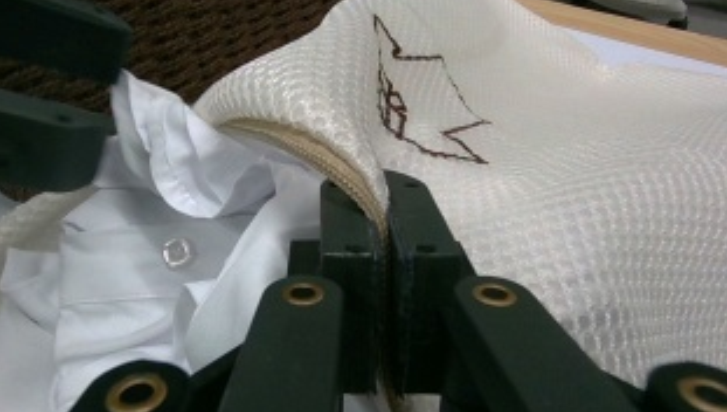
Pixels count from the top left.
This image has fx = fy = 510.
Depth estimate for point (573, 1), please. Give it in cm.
157.4

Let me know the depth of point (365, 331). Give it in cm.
8.4

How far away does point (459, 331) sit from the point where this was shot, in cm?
7.3

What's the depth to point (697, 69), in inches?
14.1

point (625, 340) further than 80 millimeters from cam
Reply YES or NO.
YES

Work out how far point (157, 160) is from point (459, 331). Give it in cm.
9.8

